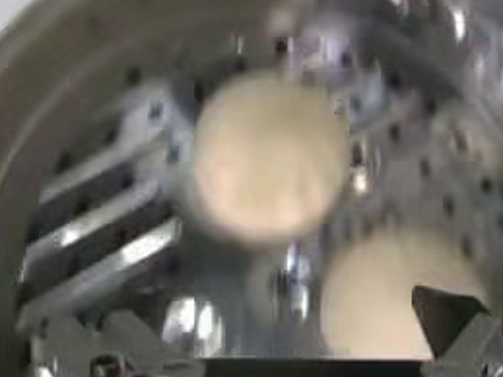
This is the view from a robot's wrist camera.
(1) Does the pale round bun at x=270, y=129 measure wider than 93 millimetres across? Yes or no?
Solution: no
